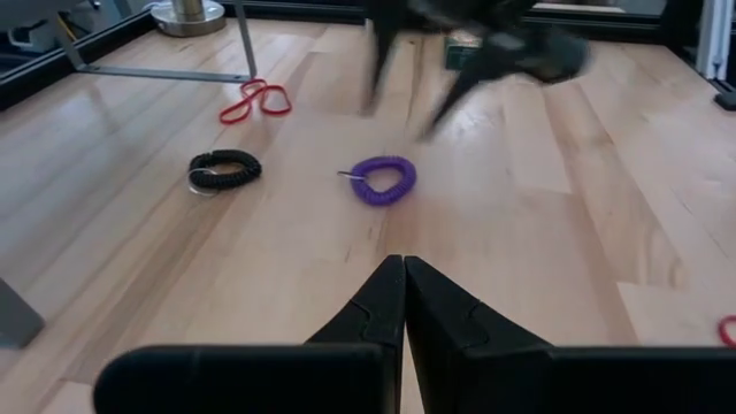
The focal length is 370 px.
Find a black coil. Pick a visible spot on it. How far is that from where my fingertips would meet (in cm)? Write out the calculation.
Where the fingertips would meet: pixel (405, 275), depth ≈ 11.0 cm
Black coil: pixel (213, 182), depth ≈ 27.0 cm
Ahead = object depth - fingertip depth = 27.0 - 11.0 = 16.0 cm
Right of the fingertips ≈ -12.5 cm
Down from the fingertips ≈ -3.9 cm
Total distance = √(ahead² + right² + down²) = √(16.0² + (-12.5)² + (-3.9)²) = 20.7 cm
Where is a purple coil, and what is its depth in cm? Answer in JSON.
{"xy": [386, 197], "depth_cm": 26.8}
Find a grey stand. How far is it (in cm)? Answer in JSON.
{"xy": [21, 322], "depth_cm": 17.9}
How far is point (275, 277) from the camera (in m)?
0.218
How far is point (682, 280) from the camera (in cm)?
21.9
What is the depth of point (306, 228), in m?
0.248
